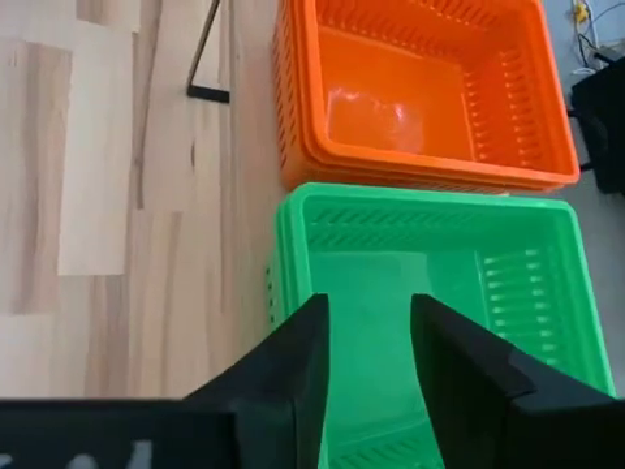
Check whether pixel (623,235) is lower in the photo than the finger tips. no
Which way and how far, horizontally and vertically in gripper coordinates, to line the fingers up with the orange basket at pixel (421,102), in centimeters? right 7.5 centimeters, up 3.3 centimeters
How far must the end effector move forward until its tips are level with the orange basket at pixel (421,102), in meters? 0.368 meters
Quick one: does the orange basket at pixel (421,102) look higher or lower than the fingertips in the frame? higher
